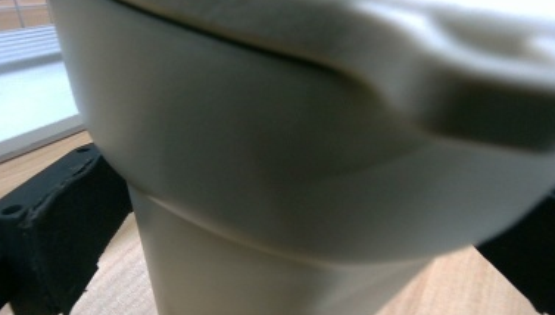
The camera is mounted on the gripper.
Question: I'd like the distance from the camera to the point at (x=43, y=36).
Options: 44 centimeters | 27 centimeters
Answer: 27 centimeters

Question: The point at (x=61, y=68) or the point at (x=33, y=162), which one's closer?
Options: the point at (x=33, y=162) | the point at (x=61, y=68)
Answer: the point at (x=33, y=162)

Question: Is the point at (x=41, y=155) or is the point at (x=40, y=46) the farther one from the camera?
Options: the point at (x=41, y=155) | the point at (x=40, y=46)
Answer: the point at (x=40, y=46)

